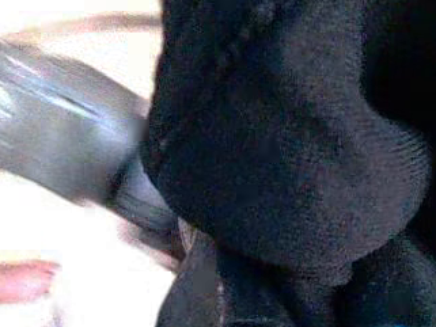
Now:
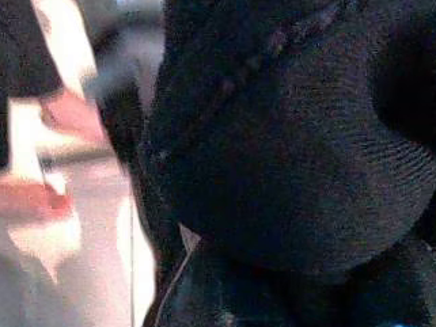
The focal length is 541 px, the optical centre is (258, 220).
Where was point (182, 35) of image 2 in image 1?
on the gripper
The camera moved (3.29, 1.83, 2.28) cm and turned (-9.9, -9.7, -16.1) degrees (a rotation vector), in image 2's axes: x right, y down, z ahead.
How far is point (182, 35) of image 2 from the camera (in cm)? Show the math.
Match in image 1: it moves with the camera, so can't triangulate
Depth by eye ≈ 6.1 cm
